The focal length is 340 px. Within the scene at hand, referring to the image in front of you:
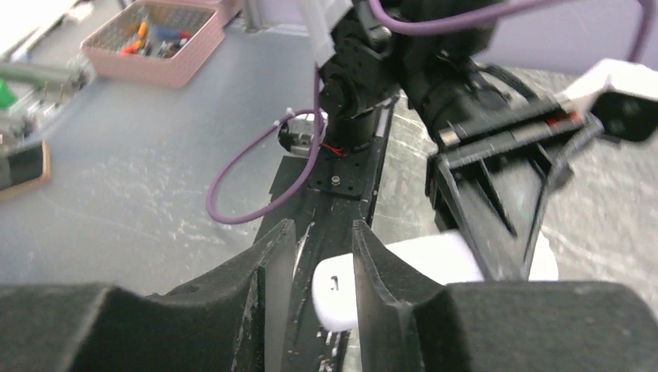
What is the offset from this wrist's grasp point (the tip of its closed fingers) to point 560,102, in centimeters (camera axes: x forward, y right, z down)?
(6.0, 14.7, -7.0)

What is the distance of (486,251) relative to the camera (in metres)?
0.184

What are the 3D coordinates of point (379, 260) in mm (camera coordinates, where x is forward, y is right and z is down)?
(96, 12, 21)

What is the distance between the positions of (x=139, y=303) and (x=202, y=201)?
0.404 metres

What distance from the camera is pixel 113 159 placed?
1.517ft

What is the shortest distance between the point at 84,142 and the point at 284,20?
16.43 inches

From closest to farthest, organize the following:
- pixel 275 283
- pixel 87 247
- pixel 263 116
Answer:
pixel 275 283 → pixel 87 247 → pixel 263 116

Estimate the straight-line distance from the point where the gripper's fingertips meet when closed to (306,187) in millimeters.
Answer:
281

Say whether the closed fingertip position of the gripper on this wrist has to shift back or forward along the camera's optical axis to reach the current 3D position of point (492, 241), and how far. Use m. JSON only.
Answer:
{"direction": "forward", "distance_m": 0.038}

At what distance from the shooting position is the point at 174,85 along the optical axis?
0.553 metres

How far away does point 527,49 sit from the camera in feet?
1.972

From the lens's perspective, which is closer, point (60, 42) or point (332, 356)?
point (332, 356)

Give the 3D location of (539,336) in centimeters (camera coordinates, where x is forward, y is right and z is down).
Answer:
(3.0, 1.8, 1.4)

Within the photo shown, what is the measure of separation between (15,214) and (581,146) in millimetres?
583

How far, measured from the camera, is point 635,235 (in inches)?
15.40

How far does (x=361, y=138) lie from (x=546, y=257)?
0.279 metres

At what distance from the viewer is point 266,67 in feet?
1.917

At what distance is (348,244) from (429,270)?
0.195 m

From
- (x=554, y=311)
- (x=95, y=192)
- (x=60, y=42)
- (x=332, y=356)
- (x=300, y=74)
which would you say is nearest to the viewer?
(x=554, y=311)

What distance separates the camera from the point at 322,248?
1.246 ft

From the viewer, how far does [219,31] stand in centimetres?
62.5

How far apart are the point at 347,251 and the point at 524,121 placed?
229 mm

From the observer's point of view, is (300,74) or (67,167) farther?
(300,74)

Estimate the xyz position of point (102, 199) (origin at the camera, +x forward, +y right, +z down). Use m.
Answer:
(0.421, -0.293, 0.019)

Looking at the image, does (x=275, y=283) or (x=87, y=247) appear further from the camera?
(x=87, y=247)

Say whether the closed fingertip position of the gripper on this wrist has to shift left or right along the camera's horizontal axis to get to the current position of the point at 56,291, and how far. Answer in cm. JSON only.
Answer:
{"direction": "left", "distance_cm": 2.2}

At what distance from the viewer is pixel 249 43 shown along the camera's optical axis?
635 millimetres
